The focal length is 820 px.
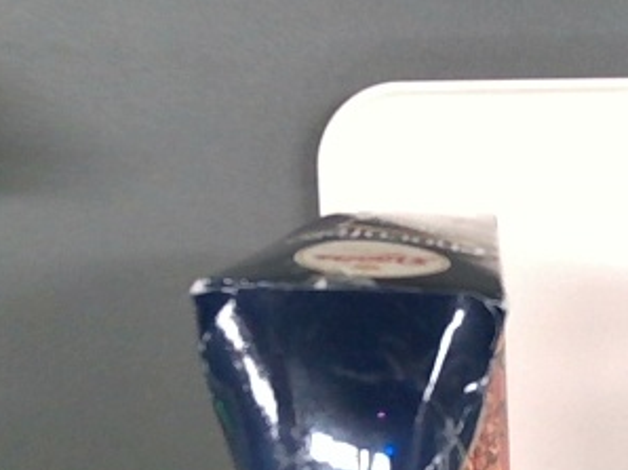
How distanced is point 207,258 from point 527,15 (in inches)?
5.74

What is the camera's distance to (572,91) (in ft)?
0.96

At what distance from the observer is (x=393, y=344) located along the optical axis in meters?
0.10

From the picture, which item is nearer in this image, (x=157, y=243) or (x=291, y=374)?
(x=291, y=374)

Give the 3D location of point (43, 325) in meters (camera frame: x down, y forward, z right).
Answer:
(0.035, 0.322, -0.100)

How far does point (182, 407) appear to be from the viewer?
12.66 inches

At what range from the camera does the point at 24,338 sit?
1.060 feet

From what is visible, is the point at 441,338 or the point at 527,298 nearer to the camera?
the point at 441,338

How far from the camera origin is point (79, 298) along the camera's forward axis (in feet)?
1.05

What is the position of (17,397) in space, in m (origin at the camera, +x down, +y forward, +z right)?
(0.063, 0.326, -0.112)

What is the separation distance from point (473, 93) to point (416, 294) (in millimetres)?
202

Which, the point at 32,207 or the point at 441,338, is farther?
the point at 32,207

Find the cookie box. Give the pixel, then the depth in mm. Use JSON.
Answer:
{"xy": [363, 424], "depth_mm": 102}

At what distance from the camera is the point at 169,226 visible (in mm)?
312

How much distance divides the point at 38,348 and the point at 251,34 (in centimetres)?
14.2

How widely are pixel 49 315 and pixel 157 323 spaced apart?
0.04 meters

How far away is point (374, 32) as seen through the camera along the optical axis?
0.30 metres

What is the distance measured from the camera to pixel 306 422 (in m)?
0.10
